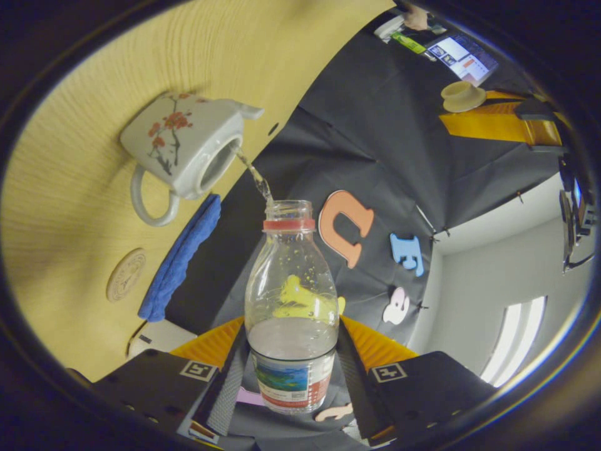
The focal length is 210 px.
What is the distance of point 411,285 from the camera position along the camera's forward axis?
3.701ft

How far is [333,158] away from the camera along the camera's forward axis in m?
0.967

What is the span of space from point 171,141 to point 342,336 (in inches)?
6.27

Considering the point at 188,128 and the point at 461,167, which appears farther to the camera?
the point at 461,167

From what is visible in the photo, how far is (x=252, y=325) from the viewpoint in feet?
0.344

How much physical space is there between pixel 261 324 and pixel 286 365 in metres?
0.034

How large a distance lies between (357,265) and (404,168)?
2.225ft

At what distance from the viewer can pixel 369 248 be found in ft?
3.195

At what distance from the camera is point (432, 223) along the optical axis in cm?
140.3

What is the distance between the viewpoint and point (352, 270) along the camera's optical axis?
0.882m

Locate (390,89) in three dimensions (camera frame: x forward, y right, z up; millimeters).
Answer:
(697, 450, 765)

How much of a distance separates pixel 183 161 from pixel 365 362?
0.469 ft

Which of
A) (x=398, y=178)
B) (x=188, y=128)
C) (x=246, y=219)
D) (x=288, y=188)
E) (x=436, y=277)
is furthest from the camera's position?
(x=436, y=277)

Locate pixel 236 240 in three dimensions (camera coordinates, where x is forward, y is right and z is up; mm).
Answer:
(658, -215, -58)

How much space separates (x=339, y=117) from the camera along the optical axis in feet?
2.713

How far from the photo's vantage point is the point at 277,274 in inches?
4.30

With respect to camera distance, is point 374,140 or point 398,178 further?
point 398,178
